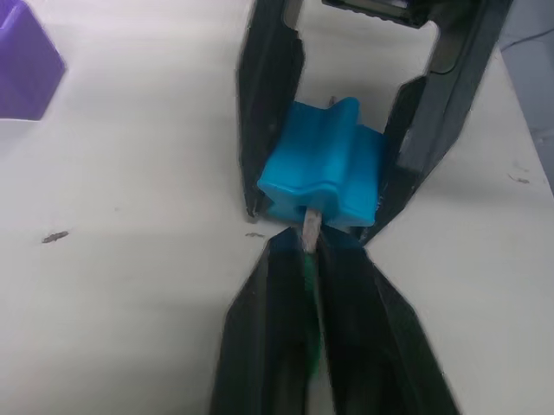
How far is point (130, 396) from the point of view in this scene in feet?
0.287

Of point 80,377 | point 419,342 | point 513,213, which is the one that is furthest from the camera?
point 513,213

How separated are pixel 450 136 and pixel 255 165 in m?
0.053

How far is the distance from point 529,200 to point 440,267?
4.7cm

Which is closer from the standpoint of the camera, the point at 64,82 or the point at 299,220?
the point at 299,220

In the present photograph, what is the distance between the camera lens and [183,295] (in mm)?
100

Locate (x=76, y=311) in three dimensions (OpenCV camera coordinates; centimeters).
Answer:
(-5.7, 3.0, 9.7)

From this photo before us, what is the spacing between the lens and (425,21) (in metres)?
0.101

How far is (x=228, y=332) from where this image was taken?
0.220 feet

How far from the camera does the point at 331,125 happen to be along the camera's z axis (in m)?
0.099

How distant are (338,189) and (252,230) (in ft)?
0.118

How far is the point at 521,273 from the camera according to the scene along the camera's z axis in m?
0.108

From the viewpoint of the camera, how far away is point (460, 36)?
8.6 centimetres

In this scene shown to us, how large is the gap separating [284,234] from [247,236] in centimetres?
2.1

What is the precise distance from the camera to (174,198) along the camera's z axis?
116 mm

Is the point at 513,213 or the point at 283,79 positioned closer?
the point at 283,79

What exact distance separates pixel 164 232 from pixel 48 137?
6.3cm

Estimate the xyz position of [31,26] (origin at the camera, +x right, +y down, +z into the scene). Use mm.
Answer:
(-86, -64, 119)

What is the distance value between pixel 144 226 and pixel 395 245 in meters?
0.082

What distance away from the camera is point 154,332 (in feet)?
0.311

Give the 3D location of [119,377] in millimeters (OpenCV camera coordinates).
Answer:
(-42, 45, 89)

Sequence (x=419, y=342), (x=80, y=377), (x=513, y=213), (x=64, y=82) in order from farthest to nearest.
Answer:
(x=64, y=82) > (x=513, y=213) > (x=80, y=377) > (x=419, y=342)

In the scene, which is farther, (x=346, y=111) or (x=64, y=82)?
(x=64, y=82)
